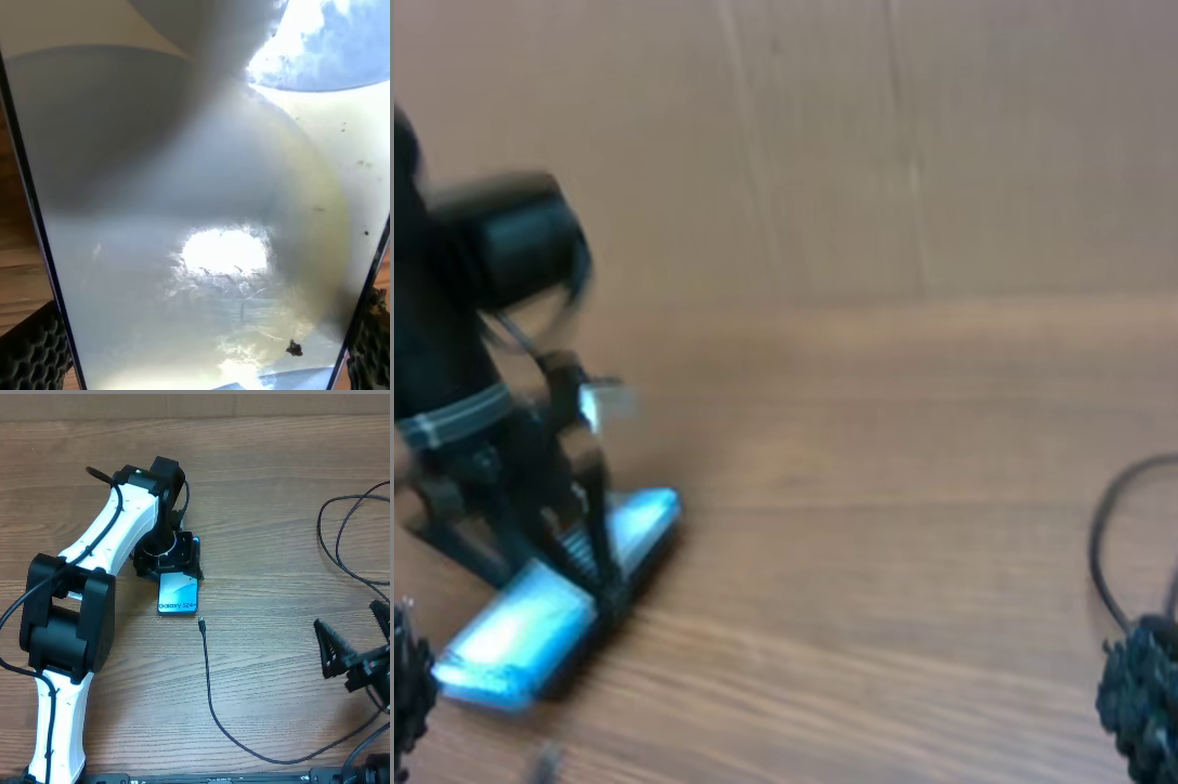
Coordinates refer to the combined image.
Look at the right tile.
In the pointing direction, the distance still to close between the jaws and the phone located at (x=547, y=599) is 0.226 meters.
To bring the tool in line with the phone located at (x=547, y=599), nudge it left.
